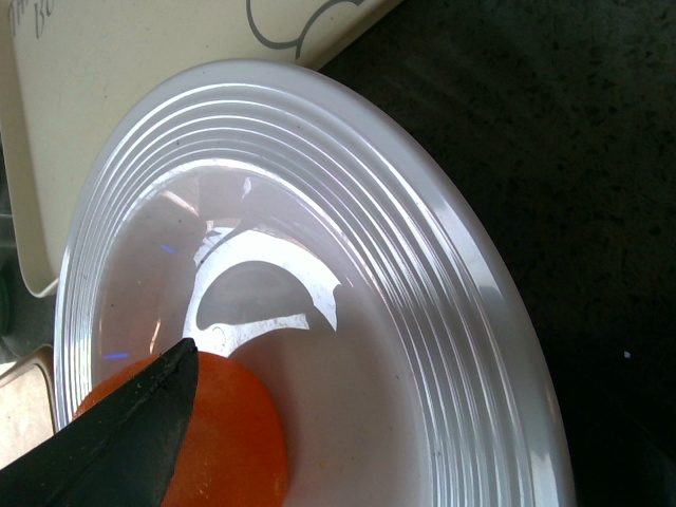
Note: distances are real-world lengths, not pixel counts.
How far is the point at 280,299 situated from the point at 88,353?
0.100m

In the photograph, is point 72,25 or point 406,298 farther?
point 72,25

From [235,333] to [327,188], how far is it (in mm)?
85

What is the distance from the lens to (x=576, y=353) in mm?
97

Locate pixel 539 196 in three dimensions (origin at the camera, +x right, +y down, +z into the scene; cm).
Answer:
(4.9, -1.5, 10.1)

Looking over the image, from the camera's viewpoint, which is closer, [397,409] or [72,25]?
[397,409]

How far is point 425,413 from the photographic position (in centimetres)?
8.9

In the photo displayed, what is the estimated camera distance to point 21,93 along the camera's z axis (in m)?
0.312

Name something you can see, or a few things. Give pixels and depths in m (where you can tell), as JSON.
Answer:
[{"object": "cream bear tray", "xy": [138, 95]}, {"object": "white plate", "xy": [423, 265], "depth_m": 0.085}, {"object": "orange", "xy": [238, 437], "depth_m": 0.125}, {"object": "dark speckled countertop", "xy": [549, 138], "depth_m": 0.099}]

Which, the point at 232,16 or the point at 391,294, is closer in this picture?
the point at 391,294

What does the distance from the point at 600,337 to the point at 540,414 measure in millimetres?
35

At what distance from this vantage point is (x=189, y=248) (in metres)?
0.164

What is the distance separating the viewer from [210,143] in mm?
126

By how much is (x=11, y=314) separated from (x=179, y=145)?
30.7 cm

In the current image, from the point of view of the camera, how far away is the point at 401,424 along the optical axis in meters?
0.120

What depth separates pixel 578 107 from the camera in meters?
0.096

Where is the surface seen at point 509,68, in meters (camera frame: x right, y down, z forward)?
(0.043, -0.048, 0.104)

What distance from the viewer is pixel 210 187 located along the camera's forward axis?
0.138 meters
